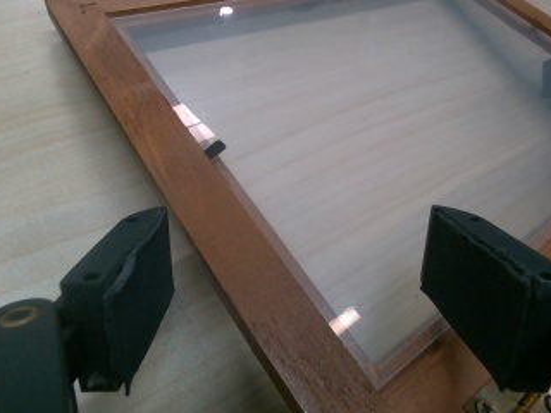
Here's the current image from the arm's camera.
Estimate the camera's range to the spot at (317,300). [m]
about 0.137 metres
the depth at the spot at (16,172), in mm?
about 121 millimetres
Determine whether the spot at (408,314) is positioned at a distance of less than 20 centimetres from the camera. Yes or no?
yes
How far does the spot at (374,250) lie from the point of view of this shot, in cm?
about 15.4 centimetres
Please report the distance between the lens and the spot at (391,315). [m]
about 0.144 metres
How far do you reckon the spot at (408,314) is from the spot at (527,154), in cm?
about 13.5 centimetres
